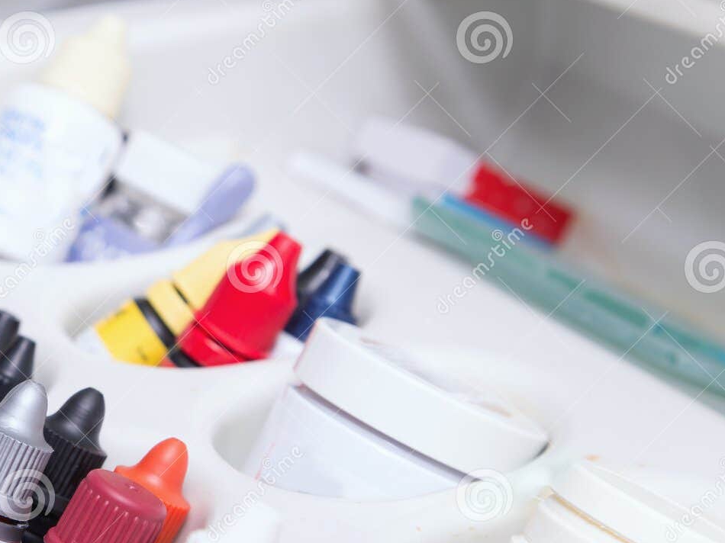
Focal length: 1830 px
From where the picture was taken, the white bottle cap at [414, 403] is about 14in away.
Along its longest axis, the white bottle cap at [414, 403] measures 2in.
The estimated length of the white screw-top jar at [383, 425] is 2in.
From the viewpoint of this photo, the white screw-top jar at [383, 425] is 14in away.
